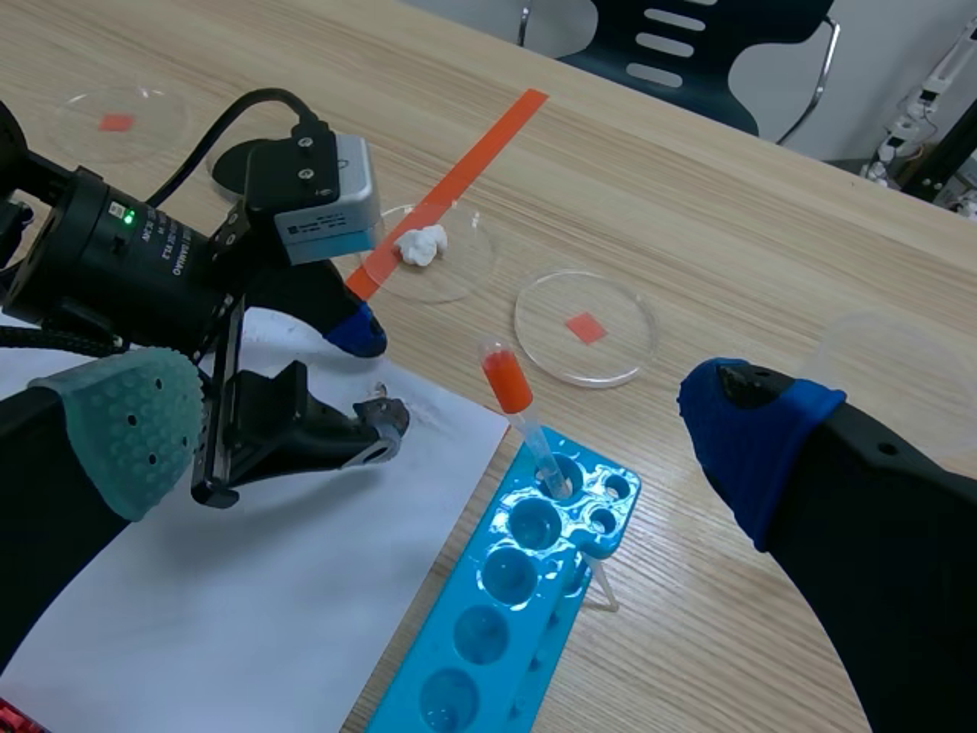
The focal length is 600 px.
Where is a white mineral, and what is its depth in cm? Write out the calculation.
Location: (420, 243)
Edge pixels: (402, 257), (445, 233)
Span in the image = √((445 − 402)² + (257 − 233)²) = 49 px
Real span ≈ 3.3 cm
Depth = focal length × real span ÷ span in the image = 600 × 3.3 ÷ 49 = 40.4 cm
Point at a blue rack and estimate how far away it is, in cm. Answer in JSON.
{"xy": [504, 613], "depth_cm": 26.1}
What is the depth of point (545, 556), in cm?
27.8
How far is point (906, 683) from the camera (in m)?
0.070
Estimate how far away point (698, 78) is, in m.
1.122
